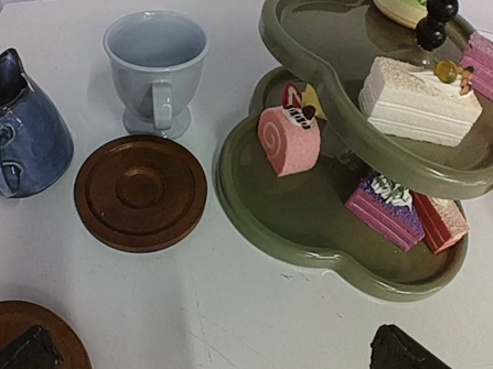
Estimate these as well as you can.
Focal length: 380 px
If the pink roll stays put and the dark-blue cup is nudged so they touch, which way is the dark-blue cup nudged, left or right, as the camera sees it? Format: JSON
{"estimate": "right"}
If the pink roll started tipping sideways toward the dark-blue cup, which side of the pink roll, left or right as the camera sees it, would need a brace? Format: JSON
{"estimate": "left"}
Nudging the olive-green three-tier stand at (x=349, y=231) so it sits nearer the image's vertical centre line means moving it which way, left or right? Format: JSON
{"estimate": "left"}
